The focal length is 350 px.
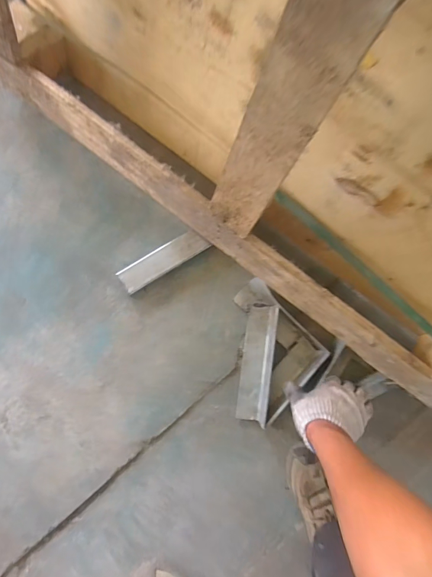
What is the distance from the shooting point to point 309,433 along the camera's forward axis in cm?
52.2

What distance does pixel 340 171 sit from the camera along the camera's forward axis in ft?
1.736

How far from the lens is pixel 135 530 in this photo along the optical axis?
68.6cm

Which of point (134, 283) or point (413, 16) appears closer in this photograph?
point (413, 16)

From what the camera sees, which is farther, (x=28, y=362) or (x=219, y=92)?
(x=28, y=362)

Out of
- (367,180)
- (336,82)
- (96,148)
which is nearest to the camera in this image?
(336,82)

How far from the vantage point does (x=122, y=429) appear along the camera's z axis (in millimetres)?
683

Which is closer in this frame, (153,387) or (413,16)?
(413,16)

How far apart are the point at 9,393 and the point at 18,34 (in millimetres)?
645

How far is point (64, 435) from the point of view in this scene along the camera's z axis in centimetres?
67.5

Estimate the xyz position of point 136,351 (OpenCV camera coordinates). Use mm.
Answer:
(-156, 125, 697)

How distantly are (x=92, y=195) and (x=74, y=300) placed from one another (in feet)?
0.704

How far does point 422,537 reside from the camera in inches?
11.64

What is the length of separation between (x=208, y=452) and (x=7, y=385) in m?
0.411

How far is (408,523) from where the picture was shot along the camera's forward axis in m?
0.312

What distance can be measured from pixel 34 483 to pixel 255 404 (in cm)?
44.7

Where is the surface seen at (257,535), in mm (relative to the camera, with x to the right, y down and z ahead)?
(83, 491, 699)

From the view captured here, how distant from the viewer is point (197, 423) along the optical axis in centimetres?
70.1

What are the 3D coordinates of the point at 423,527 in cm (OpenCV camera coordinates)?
(17.8, 20.5, 30.2)

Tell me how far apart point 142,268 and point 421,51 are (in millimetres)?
517

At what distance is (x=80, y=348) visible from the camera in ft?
2.246

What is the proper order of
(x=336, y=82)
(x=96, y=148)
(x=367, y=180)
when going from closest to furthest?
(x=336, y=82), (x=367, y=180), (x=96, y=148)

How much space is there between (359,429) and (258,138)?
464mm
